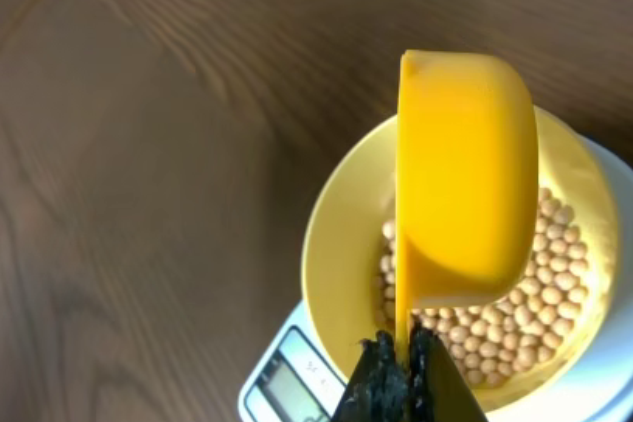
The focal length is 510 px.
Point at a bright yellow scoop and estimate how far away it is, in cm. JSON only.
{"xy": [467, 140], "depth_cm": 9.8}
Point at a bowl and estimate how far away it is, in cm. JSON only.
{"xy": [354, 208], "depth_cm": 22.0}
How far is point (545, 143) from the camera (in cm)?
18.3
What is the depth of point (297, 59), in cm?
38.8
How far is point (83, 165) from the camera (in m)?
0.481
